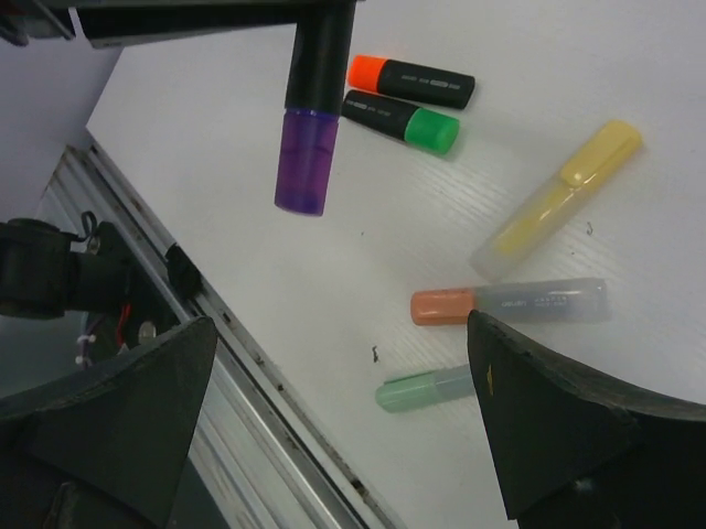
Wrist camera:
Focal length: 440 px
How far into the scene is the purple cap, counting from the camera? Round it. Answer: 5 inches.
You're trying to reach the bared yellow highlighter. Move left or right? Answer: Right.
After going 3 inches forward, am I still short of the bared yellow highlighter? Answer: Yes.
